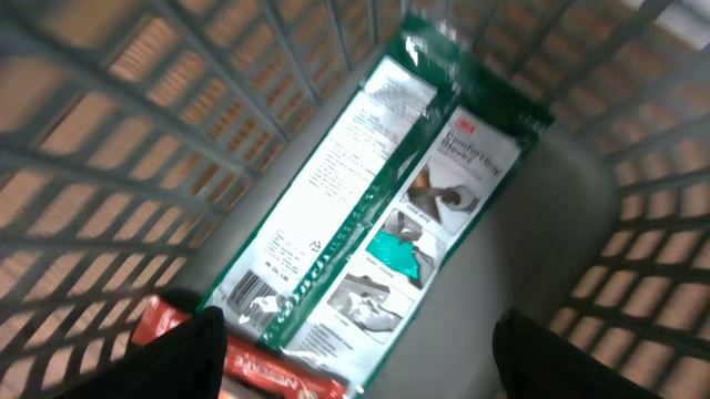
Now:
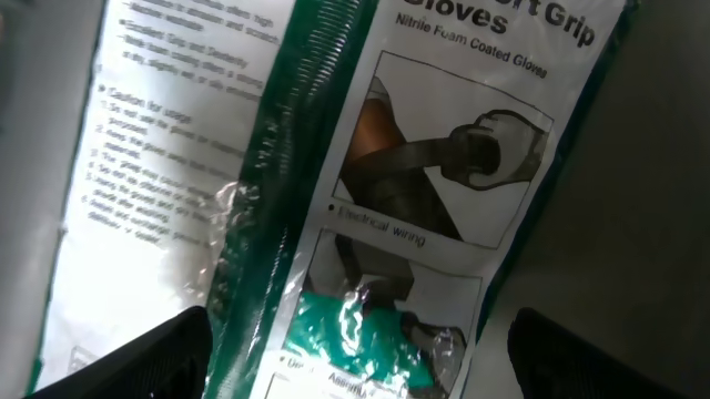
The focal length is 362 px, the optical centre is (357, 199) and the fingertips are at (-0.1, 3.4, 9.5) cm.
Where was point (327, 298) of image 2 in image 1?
[388, 234]
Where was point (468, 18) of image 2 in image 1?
[460, 155]
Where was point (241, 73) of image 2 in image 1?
[383, 150]
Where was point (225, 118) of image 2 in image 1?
[372, 162]
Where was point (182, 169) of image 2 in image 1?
[351, 173]
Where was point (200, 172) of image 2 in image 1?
[358, 177]
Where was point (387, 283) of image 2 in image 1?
[412, 233]
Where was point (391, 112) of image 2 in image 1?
[428, 176]
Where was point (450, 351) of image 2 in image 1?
[428, 267]
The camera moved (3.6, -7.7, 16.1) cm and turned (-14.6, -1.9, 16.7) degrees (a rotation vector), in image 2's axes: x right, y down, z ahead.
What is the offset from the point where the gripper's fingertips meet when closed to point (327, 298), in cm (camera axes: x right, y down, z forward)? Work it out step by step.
Same point in image 1: (388, 234)
Lens distortion: small
With the camera's turn undone = (388, 234) rotated by (14.6, 1.9, -16.7) degrees = (396, 130)
Parallax in y = 130 − 298 = -168 px
Pixels from centre = 130 − 199 = -69 px
Depth = (focal length × move down − pixels from centre × move ahead) / parallax = (362 × (-7.7) − (-69) × 16.1) / (-168) = (-2787.4 − (-1110.9)) / (-168) = -1676.5 / (-168) = 10.0 cm
Right of the camera = (x − centre x) × depth / focal length = (327 − 357) × 10.0 / 362 = -0.8 cm
Down from the camera = (y − centre y) × depth / focal length = (298 − 199) × 10.0 / 362 = 2.7 cm
Offset = (right, down, depth) − fingertips = (-0.8, 2.7, 10.0) − (-0.1, 3.4, 9.5) = (-0.7, -0.7, 0.5) cm
If I closed now, would that point be between the fingertips? maybe
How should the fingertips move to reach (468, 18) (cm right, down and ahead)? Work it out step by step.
Same point in image 1: (460, 155)
Lens distortion: small, but there's too little parallax to triangulate reliably
Estimated depth ≈ 8.7 cm
Right of the camera = (x − centre x) × depth / focal length = (468 − 357) × 8.7 / 362 = 2.7 cm
Down from the camera = (y − centre y) × depth / focal length = (18 − 199) × 8.7 / 362 = -4.3 cm
Offset = (right, down, depth) − fingertips = (2.7, -4.3, 8.7) − (-0.1, 3.4, 9.5) = (2.8, -7.7, -0.8) cm
If I closed now, would that point be between the fingertips? no
